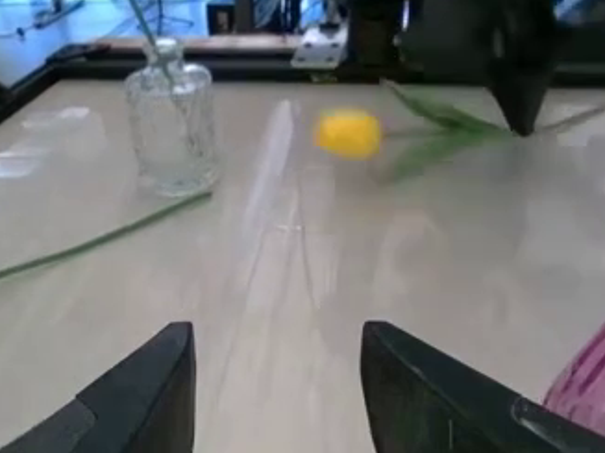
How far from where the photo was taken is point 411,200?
0.457m

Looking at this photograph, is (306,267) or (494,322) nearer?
(494,322)

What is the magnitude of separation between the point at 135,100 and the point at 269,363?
0.226 meters

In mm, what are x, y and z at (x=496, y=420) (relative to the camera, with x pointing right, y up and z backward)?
(22, -22, -72)

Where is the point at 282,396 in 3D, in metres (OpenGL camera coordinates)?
(-0.011, -0.083, -0.291)

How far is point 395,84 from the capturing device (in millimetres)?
658

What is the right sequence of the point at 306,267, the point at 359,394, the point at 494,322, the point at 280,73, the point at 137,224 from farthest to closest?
1. the point at 280,73
2. the point at 137,224
3. the point at 306,267
4. the point at 494,322
5. the point at 359,394

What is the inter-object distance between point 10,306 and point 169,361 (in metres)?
0.303

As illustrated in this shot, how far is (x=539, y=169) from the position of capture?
1.636ft

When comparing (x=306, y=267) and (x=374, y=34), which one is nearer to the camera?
(x=306, y=267)

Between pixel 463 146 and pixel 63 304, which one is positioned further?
pixel 463 146

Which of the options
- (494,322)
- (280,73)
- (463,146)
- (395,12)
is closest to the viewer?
(494,322)

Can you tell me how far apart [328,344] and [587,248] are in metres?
0.191

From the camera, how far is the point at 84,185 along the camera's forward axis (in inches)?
18.64

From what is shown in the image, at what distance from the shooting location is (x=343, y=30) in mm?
742

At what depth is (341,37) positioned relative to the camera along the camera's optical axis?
71.9 centimetres

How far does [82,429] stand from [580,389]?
0.692ft

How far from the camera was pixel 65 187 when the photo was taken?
473mm

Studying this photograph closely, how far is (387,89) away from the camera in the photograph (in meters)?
0.654

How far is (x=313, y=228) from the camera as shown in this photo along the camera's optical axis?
1.386ft

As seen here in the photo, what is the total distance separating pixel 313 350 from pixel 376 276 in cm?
7.6

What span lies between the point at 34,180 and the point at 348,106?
1.021ft

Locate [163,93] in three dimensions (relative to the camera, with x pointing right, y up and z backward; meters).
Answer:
(-0.099, 0.094, -0.417)
